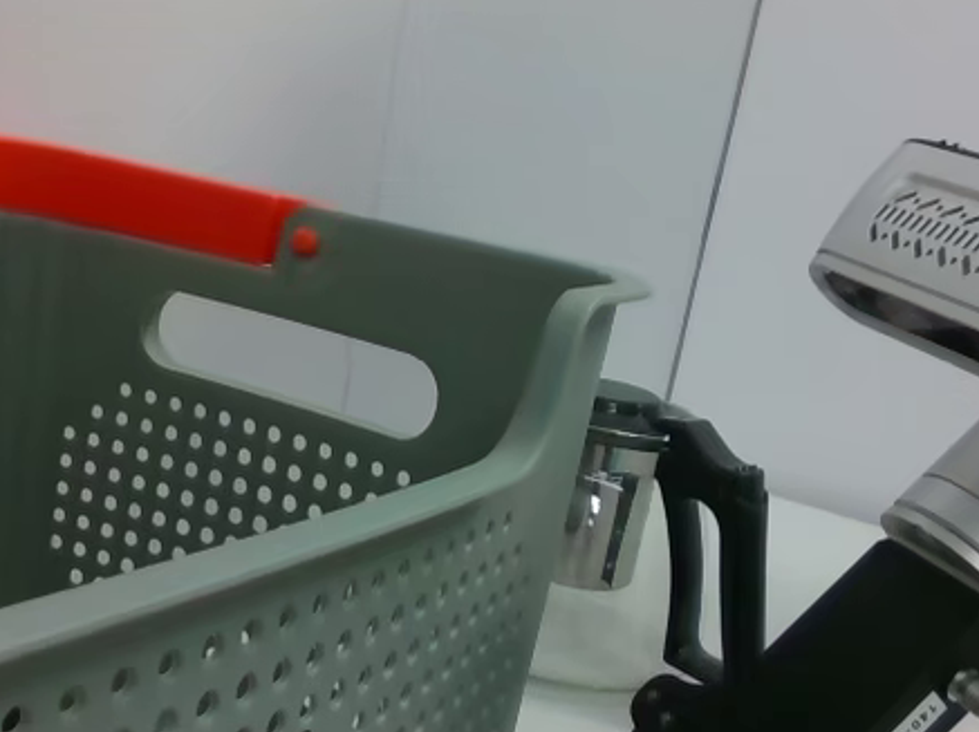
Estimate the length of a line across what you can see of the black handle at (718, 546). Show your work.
Real size ≈ 4.0 cm
Edges: (671, 549), (765, 545)
Apparent size = √((765 − 671)² + (549 − 545)²) = 94 px
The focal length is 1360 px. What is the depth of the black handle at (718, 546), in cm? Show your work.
Distance from the camera = focal length × real size / apparent size = 1360 × 4.0 / 94 = 57.9 cm
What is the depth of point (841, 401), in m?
0.92
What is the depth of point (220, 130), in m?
0.55
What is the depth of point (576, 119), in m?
0.77
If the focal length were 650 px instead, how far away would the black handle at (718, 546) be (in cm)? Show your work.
Distance from the camera = focal length × real size / apparent size = 650 × 4.0 / 94 = 27.7 cm
